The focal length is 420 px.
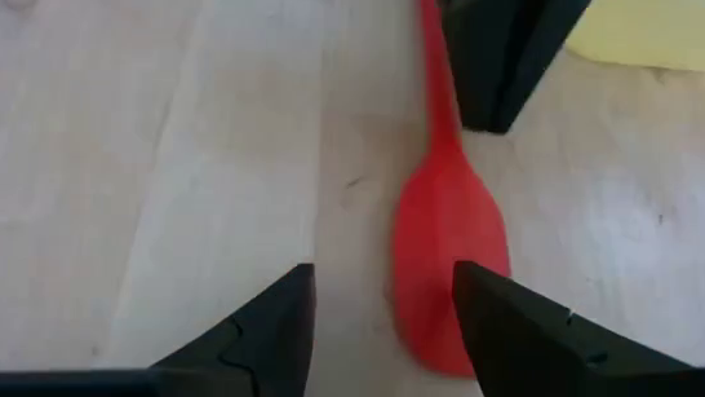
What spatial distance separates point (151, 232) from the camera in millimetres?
109

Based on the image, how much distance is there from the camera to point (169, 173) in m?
0.12

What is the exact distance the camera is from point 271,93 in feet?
0.46

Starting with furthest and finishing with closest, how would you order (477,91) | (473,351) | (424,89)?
(424,89)
(477,91)
(473,351)

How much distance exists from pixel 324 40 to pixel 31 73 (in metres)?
0.09

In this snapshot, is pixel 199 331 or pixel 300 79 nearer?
pixel 199 331

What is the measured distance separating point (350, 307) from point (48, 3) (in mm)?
136

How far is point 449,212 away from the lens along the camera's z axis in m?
0.13

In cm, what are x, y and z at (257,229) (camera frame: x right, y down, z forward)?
(-2.7, 0.9, 11.7)

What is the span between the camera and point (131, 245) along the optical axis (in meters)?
0.11

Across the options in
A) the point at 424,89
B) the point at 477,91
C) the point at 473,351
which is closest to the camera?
the point at 473,351

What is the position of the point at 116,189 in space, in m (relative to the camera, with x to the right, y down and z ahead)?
(-0.064, -0.002, 0.111)

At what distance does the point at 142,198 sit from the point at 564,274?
0.433 feet

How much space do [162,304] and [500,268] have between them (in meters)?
0.10

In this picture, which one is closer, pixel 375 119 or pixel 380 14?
pixel 375 119

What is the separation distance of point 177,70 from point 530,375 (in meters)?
0.13

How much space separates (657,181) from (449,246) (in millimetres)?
106

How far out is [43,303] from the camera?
95 millimetres

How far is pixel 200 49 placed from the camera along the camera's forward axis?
0.14 meters

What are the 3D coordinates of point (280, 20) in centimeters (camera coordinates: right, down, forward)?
(-2.7, -6.6, 15.5)

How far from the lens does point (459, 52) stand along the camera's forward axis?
0.403 feet

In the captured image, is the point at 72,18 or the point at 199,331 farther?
the point at 72,18

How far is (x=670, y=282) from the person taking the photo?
0.488ft
